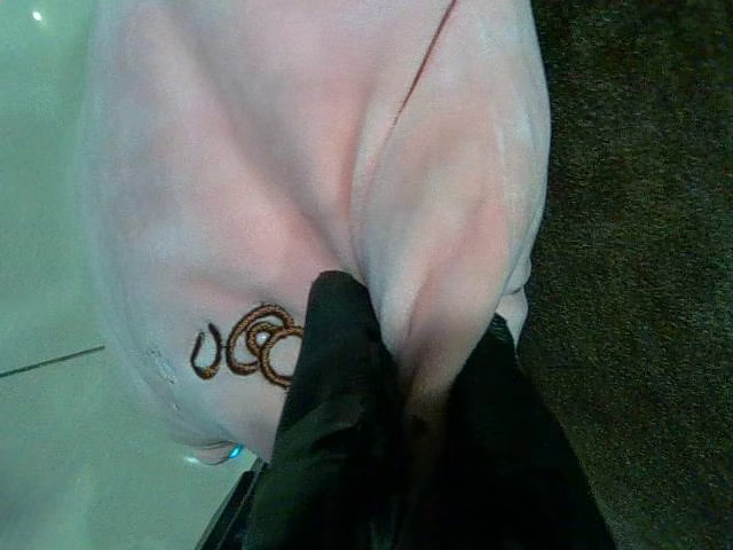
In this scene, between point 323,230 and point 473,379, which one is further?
point 323,230

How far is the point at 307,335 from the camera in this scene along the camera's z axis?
0.076m

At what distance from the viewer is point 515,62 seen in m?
0.079

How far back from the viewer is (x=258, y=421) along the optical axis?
10.6 centimetres

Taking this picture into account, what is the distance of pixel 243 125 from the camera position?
0.102 meters

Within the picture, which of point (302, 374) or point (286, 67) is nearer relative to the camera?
point (302, 374)

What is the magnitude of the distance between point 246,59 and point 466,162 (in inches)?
2.18

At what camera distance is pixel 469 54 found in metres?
0.077

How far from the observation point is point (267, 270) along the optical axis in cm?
10.2

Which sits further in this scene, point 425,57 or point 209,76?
point 209,76

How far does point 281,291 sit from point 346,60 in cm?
4.8

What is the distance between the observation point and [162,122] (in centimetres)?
11.8

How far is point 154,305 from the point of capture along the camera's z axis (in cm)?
12.5

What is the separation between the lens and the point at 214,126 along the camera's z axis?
0.355 ft

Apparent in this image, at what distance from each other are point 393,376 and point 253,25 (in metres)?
0.075

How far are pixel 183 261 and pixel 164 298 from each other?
14 millimetres

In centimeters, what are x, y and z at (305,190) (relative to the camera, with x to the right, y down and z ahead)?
(-1.3, -1.6, 9.3)

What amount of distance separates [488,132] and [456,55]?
1.6cm

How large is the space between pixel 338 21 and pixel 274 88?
0.018m

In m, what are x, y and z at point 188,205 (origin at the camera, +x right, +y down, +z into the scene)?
(-0.044, -0.016, 0.112)

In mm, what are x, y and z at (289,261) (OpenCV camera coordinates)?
(-17, -2, 99)
